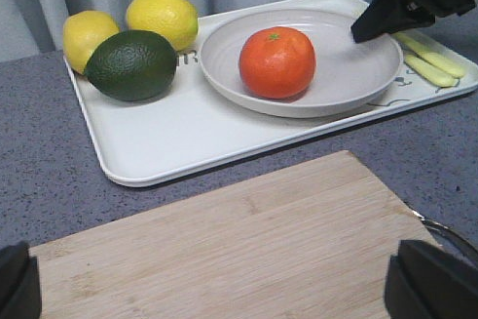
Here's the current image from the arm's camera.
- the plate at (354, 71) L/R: right
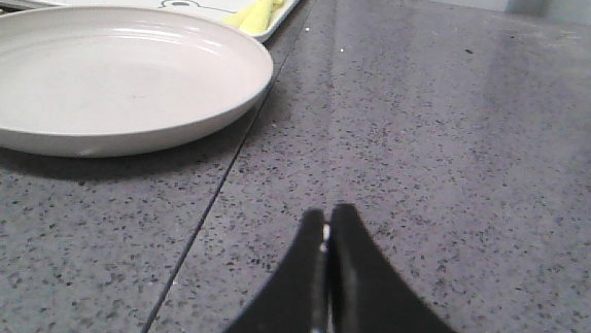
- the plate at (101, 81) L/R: left
